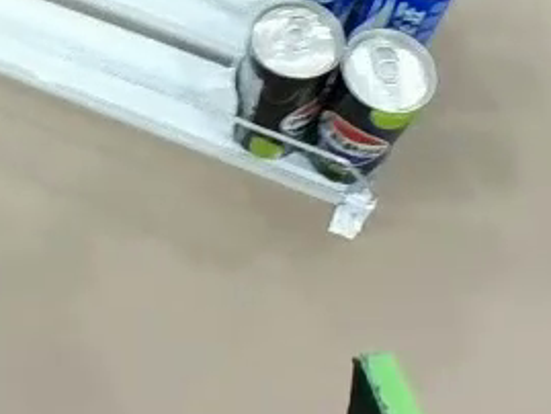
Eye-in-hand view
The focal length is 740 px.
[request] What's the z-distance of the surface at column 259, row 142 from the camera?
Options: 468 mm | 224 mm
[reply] 468 mm
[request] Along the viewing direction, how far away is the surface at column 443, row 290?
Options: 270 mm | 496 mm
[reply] 496 mm
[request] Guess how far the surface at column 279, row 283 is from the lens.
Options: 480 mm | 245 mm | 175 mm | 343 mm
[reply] 480 mm
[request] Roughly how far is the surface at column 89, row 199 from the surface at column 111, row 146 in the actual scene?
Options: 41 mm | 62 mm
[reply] 41 mm
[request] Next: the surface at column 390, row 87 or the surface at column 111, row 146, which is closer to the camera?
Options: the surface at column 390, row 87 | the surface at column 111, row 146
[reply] the surface at column 390, row 87
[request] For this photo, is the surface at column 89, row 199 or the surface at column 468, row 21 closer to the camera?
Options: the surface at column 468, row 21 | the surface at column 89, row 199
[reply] the surface at column 89, row 199
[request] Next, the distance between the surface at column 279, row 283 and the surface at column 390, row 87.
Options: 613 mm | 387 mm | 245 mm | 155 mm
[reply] 155 mm
